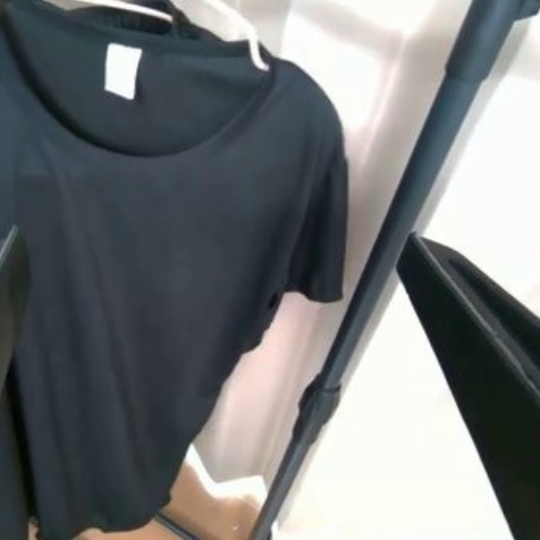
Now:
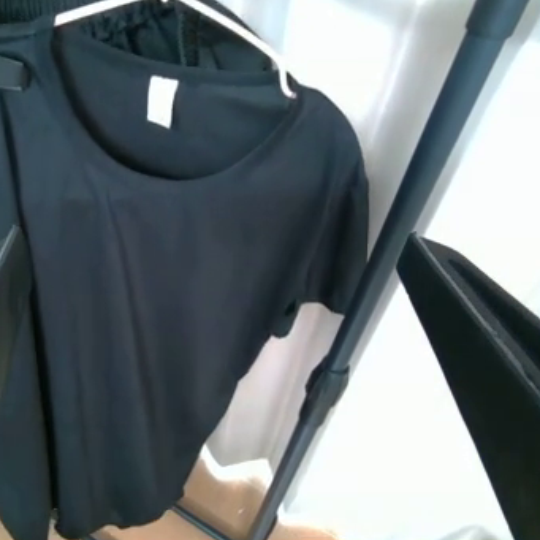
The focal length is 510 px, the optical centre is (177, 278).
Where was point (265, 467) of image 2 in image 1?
[259, 485]
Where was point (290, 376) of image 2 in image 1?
[284, 392]
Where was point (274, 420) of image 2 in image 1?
[269, 436]
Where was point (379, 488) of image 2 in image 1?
[373, 505]
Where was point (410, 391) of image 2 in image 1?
[403, 409]
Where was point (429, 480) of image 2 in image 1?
[422, 497]
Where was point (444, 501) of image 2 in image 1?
[437, 518]
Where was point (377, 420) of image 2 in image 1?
[370, 437]
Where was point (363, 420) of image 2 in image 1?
[356, 437]
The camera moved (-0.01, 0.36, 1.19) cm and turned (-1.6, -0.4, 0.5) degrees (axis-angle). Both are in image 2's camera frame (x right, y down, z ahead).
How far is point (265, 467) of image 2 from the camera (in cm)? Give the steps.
In image 1: (259, 485)
Lens distortion: small
Corrected for the turn = (259, 485) rotated by (1.6, 0.4, -0.5) degrees = (263, 468)
Disparity in x = 263 - 265 = -2 px, too small to triangulate
Depth ~ 119.1 cm
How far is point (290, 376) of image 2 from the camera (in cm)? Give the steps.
In image 1: (284, 392)
Lens distortion: small
Corrected for the turn = (284, 392) rotated by (1.6, 0.4, -0.5) degrees = (288, 376)
Disparity in x = 288 - 290 = -2 px, too small to triangulate
Depth ~ 91.4 cm
